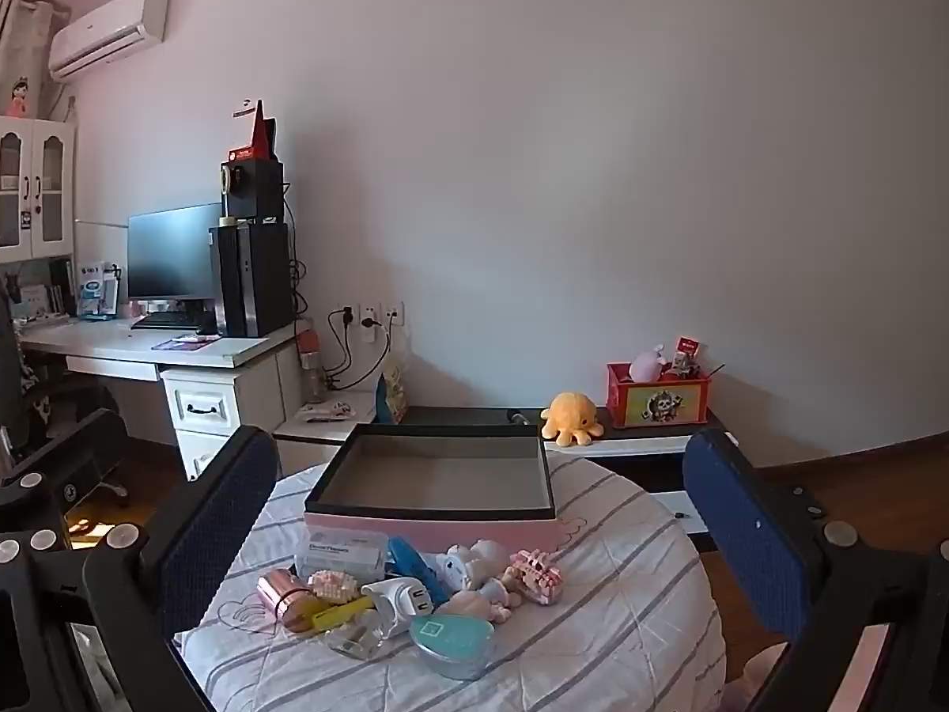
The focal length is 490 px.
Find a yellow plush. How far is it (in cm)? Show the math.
Pixel: (571, 414)
Opposite edges: (545, 420), (596, 418)
Size in the image = sqrt((596 - 545)**2 + (420 - 418)**2) = 51 px
True size ~ 16.0 cm
Depth = focal length * true size / size in the image = 490 * 16.0 / 51 = 153.7 cm
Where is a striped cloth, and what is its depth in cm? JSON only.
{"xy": [597, 682], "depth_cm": 28.8}
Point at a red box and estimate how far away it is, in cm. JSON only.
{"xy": [663, 403], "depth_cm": 148.5}
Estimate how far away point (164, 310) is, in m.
1.785
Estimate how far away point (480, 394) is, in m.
1.757
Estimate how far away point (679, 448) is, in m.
1.337
